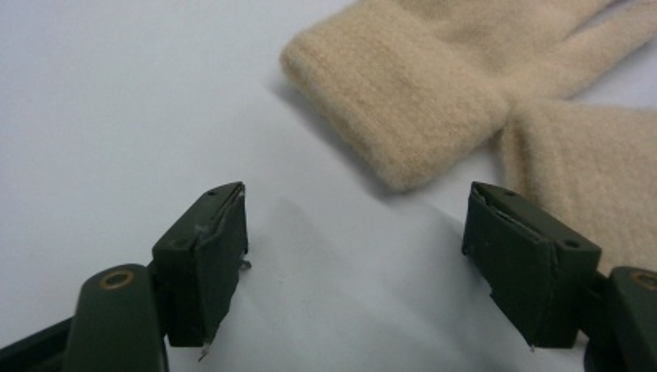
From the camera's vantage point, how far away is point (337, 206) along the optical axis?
0.375 feet

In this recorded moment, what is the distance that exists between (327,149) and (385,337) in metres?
0.066

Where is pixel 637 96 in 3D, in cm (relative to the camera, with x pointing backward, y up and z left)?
(-14.0, 3.8, -13.0)

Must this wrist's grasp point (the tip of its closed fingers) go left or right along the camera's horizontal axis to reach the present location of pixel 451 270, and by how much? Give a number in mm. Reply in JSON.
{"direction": "right", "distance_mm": 30}

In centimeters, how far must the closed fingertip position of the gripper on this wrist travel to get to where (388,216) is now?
1.2

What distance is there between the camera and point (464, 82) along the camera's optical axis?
0.382ft

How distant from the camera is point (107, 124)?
13.0 cm

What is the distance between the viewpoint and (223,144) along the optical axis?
12.6 centimetres

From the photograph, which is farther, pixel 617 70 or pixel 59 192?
pixel 617 70

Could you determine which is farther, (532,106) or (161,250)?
(532,106)

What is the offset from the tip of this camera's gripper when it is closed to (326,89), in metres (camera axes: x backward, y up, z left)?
(-0.005, 0.042, 0.009)

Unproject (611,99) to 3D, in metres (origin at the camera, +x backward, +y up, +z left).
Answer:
(-0.139, 0.036, -0.118)

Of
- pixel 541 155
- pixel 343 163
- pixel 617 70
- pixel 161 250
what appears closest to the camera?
pixel 161 250

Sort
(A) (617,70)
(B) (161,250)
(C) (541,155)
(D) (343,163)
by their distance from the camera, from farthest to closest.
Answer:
(A) (617,70) → (D) (343,163) → (C) (541,155) → (B) (161,250)

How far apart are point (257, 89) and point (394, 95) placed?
0.192 ft

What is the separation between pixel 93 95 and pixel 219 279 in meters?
0.115

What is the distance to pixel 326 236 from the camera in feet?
0.358

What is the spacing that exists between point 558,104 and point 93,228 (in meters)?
0.159

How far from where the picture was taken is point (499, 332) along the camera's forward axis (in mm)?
97

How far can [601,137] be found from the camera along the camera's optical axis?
0.330ft

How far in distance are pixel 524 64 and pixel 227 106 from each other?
0.389ft

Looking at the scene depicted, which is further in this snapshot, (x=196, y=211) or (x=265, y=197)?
(x=265, y=197)

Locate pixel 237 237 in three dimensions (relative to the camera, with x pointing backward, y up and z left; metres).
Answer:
(-0.084, -0.013, 0.022)

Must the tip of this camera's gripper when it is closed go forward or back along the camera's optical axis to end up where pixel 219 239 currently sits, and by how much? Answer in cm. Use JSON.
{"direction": "back", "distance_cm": 4.0}

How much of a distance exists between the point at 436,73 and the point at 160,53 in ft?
0.393

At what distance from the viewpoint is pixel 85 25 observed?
0.538 feet

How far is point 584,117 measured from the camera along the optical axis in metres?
0.105
